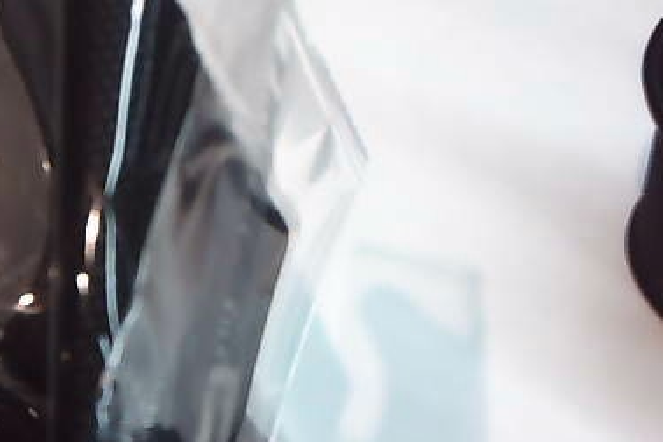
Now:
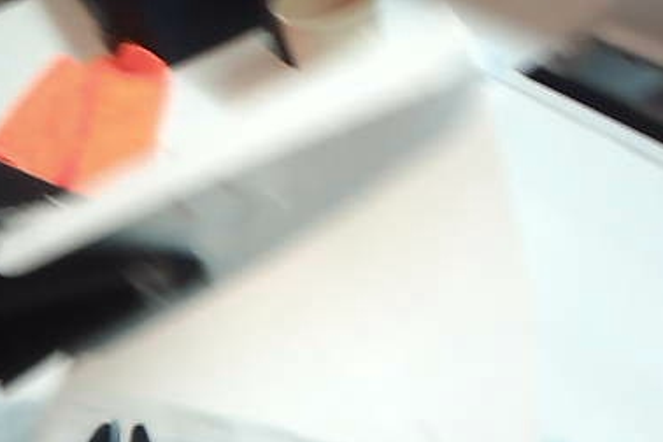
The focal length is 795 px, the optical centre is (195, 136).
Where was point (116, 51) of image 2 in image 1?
out of view
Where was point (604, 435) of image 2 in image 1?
[327, 140]
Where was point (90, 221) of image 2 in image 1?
out of view
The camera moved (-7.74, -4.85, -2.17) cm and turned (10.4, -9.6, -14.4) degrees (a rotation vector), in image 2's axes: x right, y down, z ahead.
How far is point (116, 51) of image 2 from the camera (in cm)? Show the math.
Match in image 1: out of view, so can't triangulate
Depth by eye ≈ 77.4 cm
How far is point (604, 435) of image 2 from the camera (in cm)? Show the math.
Match in image 1: (327, 140)
Lens distortion: small
Without the rotation = (327, 140) rotated by (-10.4, 9.6, 14.4) degrees = (448, 341)
Parallax in x = 448 - 604 = -156 px
Pixels from centre = 448 - 195 = 253 px
Depth = (focal length · move right - pixels from centre · move ahead) / parallax = (795 · (-7.74) - 253 · (-2.17)) / (-156) = (-6153.3 - (-549.01)) / (-156) = -5604.29 / (-156) = 35.9 cm
